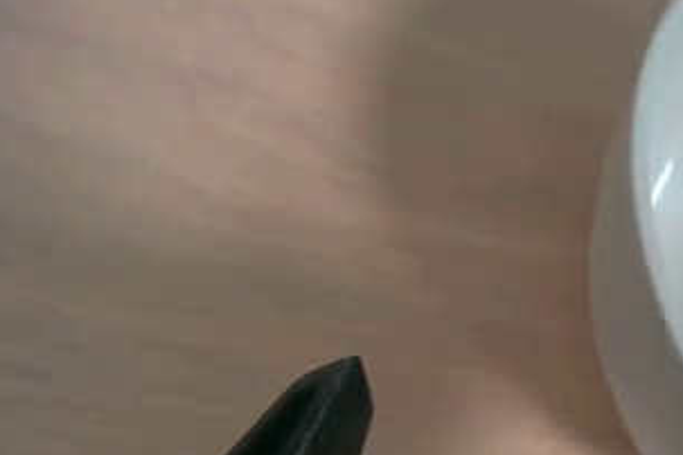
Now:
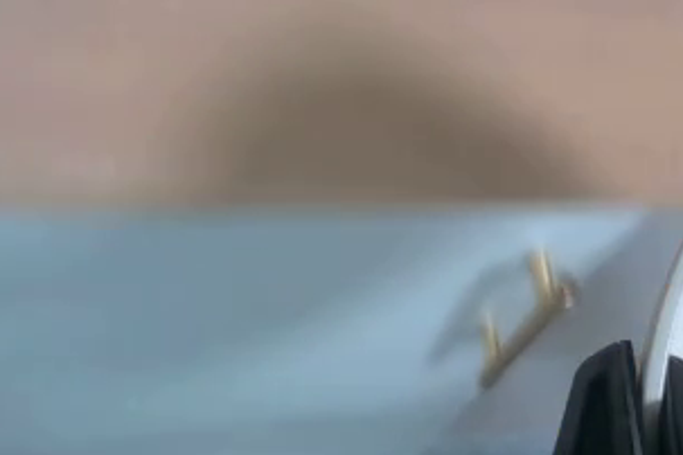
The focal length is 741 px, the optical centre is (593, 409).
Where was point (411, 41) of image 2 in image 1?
[506, 401]
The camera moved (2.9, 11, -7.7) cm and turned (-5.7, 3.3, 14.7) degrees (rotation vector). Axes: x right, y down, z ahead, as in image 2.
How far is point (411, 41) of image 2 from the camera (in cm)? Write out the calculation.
Match in image 1: (506, 401)
Lens distortion: small
Without the rotation = (506, 401) rotated by (5.7, -3.3, -14.7) degrees = (454, 356)
Parallax in y = 356 - 41 = 315 px
Pixels from centre = 356 - 409 = -53 px
Depth = (focal length * move down - pixels from centre * move ahead) / parallax = (741 * 11 - (-53) * (-7.7)) / 315 = (8151 - 408.1) / 315 = 7742.9 / 315 = 24.6 cm
